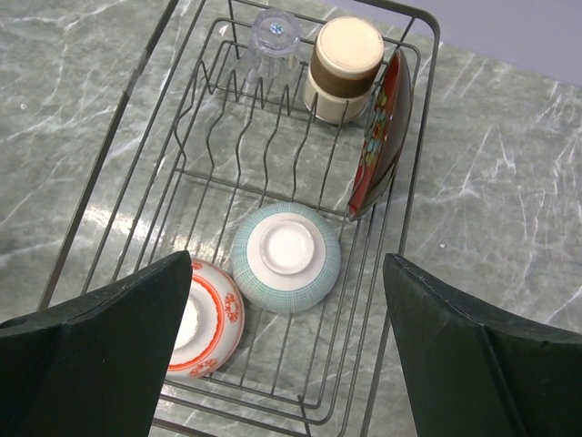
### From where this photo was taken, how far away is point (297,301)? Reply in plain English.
From where the picture was taken, point (297,301) is about 32.6 centimetres away.

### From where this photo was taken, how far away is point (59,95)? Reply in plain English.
From where the picture was taken, point (59,95) is about 42.1 centimetres away.

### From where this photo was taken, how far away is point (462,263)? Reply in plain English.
From where the picture was taken, point (462,263) is about 40.2 centimetres away.

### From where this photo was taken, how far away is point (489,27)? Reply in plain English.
From where the picture was taken, point (489,27) is about 43.9 centimetres away.

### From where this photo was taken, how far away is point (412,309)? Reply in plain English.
From where the picture was taken, point (412,309) is about 11.1 centimetres away.

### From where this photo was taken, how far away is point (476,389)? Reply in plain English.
From where the picture was taken, point (476,389) is about 7.1 centimetres away.

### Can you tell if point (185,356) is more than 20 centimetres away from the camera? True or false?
true

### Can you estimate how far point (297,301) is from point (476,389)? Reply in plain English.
As the crow flies, point (476,389) to point (297,301) is 26.2 centimetres.

